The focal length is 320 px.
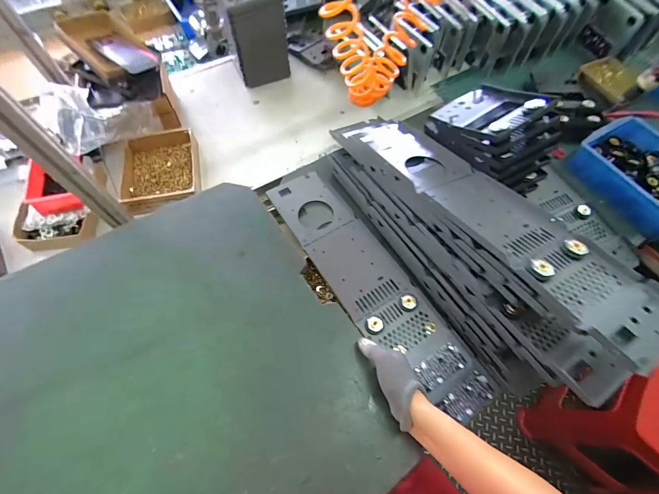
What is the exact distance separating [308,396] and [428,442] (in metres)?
0.18

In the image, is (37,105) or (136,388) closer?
(136,388)

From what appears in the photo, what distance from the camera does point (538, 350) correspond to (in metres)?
0.49

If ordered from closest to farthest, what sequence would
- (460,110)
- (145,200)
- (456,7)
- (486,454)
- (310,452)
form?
1. (486,454)
2. (310,452)
3. (460,110)
4. (145,200)
5. (456,7)

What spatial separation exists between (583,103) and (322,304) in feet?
3.41

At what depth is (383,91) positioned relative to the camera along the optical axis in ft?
2.51

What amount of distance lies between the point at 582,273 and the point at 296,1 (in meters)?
1.22

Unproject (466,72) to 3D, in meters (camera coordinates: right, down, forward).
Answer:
(0.467, -0.596, 1.089)

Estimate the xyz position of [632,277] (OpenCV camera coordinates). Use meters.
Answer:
(0.447, 0.046, 0.472)

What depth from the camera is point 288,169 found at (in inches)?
34.31

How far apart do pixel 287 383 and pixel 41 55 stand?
38.27 inches

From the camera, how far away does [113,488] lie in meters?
0.41

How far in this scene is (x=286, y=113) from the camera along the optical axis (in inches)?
38.15

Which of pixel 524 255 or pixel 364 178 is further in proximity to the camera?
pixel 364 178

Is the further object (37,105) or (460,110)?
(37,105)

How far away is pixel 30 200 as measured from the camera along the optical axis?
2.263 feet

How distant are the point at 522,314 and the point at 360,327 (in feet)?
0.92

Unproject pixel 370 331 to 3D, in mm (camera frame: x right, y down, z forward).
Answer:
(80, 167, 632)

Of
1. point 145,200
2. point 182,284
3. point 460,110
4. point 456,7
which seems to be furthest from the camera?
point 456,7

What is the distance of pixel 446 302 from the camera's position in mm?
634

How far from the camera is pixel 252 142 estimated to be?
0.91 metres

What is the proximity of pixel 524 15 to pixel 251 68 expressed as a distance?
0.87 metres

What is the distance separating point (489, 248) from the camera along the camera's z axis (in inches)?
19.66
